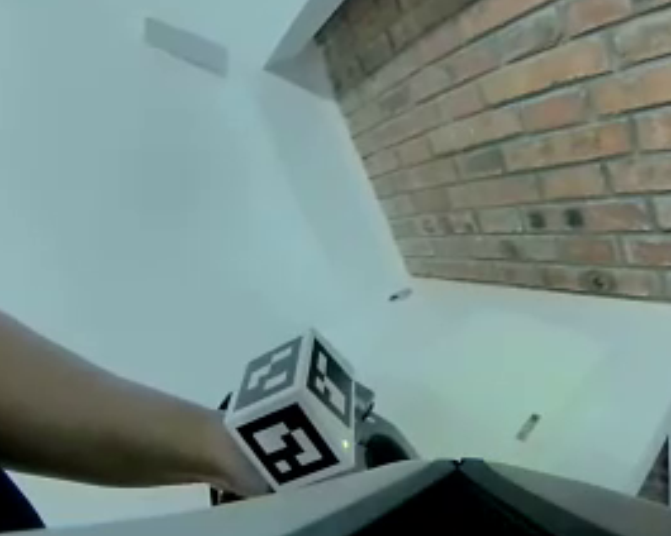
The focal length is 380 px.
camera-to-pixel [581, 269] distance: 55.9 cm
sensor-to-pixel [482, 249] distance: 76.9 cm
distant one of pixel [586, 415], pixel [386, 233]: Pixel [386, 233]
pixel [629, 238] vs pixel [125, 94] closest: Pixel [629, 238]
